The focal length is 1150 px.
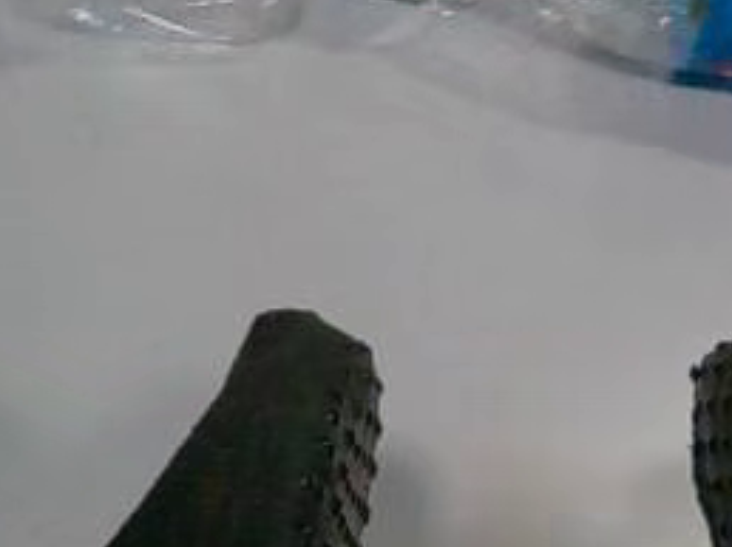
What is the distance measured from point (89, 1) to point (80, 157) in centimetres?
4.4

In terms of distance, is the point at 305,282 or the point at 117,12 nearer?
the point at 305,282

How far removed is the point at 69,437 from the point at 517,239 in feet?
0.255

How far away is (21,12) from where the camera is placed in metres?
0.224

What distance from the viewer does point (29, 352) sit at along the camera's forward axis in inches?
6.66

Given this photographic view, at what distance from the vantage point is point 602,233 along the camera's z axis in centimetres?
19.4

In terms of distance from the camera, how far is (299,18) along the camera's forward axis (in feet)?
0.752

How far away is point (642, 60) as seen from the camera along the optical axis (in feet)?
0.736

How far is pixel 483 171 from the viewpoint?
7.98 inches

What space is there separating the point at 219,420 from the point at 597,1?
16.7 centimetres

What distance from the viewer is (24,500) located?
0.153m

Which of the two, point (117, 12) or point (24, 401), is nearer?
point (24, 401)

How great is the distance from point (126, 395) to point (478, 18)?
0.113 metres

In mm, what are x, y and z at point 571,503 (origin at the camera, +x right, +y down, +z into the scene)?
(28, 32, 157)

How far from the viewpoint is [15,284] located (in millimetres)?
178

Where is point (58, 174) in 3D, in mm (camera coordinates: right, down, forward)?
(-51, -16, 195)

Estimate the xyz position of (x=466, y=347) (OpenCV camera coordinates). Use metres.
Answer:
(0.015, 0.011, 0.175)

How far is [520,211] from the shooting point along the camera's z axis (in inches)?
7.73

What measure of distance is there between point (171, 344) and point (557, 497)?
0.060 m

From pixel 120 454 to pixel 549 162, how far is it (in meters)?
0.092

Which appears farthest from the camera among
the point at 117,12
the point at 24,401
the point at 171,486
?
the point at 117,12

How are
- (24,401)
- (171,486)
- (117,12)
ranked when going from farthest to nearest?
(117,12) > (24,401) > (171,486)

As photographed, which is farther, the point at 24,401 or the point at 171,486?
the point at 24,401
